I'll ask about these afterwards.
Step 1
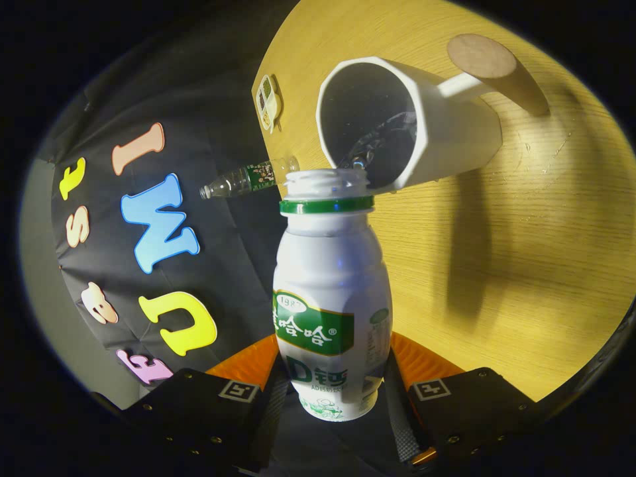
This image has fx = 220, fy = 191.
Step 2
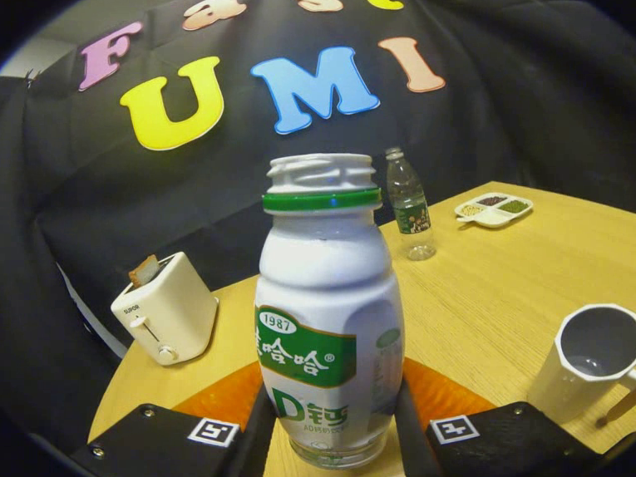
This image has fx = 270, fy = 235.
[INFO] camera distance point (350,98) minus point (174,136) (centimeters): 9.4
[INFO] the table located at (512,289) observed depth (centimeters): 27.3
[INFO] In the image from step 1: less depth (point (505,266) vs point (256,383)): point (256,383)
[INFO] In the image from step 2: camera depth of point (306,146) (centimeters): 71.6
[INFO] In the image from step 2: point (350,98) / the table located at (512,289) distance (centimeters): 72.7
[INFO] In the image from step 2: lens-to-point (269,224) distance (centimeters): 72.9
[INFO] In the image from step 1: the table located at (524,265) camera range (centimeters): 9.5
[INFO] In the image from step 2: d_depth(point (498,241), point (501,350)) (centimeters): 20.7
